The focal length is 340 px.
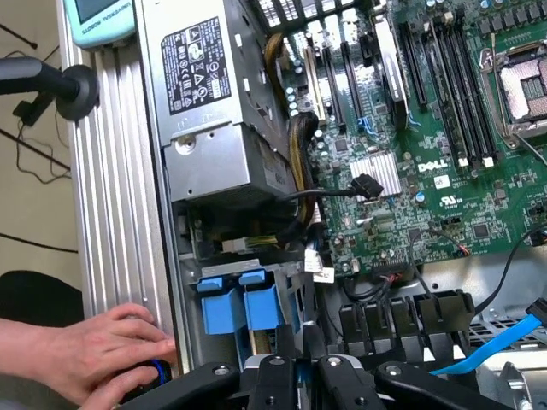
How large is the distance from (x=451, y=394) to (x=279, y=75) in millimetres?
354

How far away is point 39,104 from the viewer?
1752mm

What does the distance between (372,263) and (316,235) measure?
0.077 meters

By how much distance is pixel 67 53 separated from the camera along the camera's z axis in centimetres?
51.7

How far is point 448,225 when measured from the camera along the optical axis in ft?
1.068

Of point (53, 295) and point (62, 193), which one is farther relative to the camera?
point (62, 193)

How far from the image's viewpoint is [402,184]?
341 mm

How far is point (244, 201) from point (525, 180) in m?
0.262

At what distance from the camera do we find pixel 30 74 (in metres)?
0.431

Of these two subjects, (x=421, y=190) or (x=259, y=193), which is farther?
(x=421, y=190)

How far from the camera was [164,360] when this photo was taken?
0.400 m

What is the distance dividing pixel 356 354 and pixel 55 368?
329 mm

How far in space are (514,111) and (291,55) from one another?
0.234m

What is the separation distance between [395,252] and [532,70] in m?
0.214

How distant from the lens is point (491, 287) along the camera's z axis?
12.73 inches

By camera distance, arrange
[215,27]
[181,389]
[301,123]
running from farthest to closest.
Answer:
[301,123], [215,27], [181,389]

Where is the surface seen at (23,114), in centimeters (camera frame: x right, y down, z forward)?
(-132.4, -50.0, 176.4)

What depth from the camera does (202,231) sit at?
0.893 feet

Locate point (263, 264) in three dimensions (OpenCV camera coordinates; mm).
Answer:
(-9, 53, 321)

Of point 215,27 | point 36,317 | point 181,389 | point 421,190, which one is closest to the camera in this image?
point 181,389

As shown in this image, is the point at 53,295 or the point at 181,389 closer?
the point at 181,389

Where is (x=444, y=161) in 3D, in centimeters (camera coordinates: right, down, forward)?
(17.1, -4.8, 33.1)

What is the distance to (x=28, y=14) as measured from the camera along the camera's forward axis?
1.827 metres
